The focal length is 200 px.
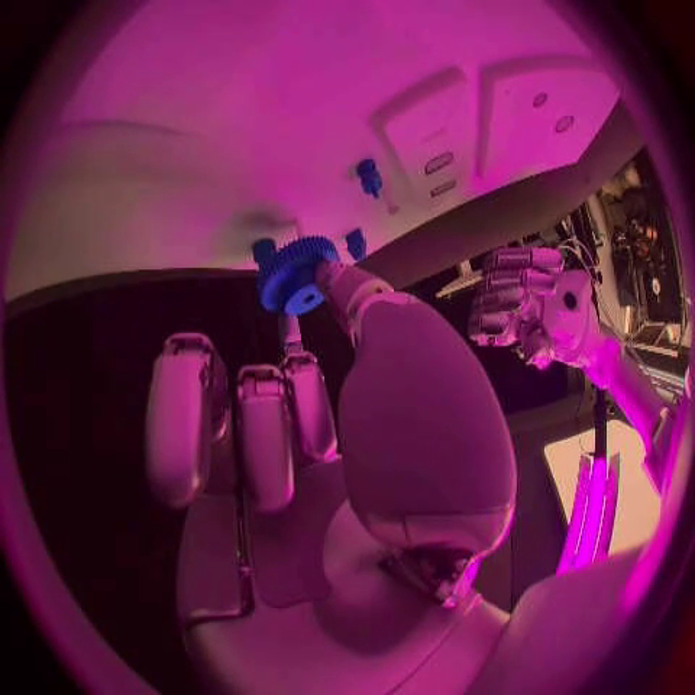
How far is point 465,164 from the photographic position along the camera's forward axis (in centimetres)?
11.0

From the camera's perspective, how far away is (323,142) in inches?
3.22

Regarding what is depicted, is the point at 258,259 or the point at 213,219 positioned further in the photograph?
the point at 258,259

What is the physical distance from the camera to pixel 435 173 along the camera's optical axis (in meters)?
0.12

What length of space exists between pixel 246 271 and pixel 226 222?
0.08m

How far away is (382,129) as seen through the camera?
7.8cm

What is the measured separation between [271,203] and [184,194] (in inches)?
2.23

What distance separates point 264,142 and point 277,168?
0.02m

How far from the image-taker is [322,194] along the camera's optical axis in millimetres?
124

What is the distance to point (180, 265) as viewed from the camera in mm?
123

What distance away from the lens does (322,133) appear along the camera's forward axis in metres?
0.08

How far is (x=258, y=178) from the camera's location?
8.9 centimetres

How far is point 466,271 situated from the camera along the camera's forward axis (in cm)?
126.7

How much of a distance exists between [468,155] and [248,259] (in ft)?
0.66

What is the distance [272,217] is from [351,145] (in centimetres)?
7.1

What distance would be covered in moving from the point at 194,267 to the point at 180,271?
14 millimetres

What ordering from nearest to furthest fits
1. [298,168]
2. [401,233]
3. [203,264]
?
[298,168], [203,264], [401,233]

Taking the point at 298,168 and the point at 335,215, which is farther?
the point at 335,215

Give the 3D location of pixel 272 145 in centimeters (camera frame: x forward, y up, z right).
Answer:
(7.3, 7.9, -3.4)

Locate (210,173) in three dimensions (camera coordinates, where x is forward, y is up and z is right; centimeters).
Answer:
(7.0, 7.0, -6.6)

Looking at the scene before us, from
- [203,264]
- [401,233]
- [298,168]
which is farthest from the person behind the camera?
[401,233]

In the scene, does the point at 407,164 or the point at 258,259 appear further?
the point at 258,259

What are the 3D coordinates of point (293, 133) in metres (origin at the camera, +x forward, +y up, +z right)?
(0.071, 0.082, -0.024)
